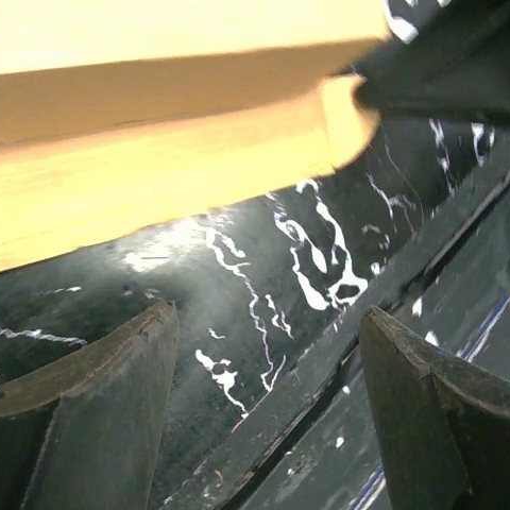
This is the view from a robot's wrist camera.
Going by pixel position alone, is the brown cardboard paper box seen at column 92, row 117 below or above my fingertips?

In the image, the brown cardboard paper box seen at column 92, row 117 is above the fingertips.

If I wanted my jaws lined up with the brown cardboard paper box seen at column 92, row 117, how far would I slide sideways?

6.3 cm to the left or so.

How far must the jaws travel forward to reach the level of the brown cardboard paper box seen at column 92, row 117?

The brown cardboard paper box seen at column 92, row 117: 6.2 cm.

